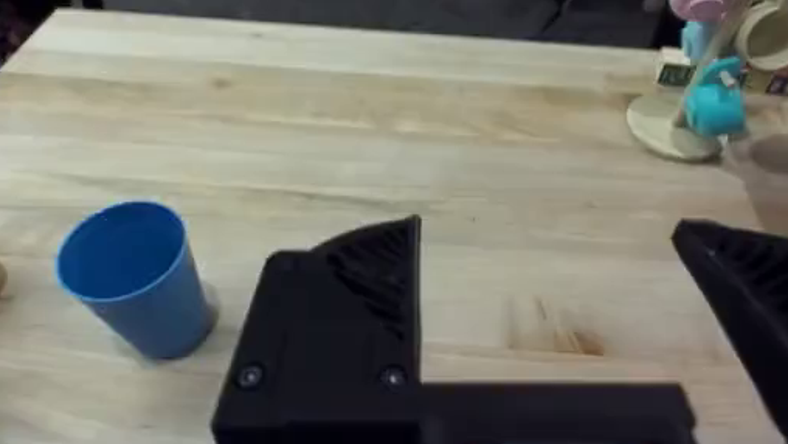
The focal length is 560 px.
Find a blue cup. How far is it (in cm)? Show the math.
Location: (131, 278)
Opposite edges: (85, 221), (211, 328)
Span in pixels = sqrt((211 - 85)^2 + (328 - 221)^2) = 165 px
True span ≈ 11.3 cm
Depth = focal length * true span / span in pixels = 560 * 11.3 / 165 = 38.4 cm
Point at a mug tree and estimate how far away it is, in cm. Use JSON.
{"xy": [717, 53], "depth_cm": 51.0}
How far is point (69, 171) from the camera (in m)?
0.519
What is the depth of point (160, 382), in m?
0.397
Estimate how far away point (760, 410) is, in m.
0.391
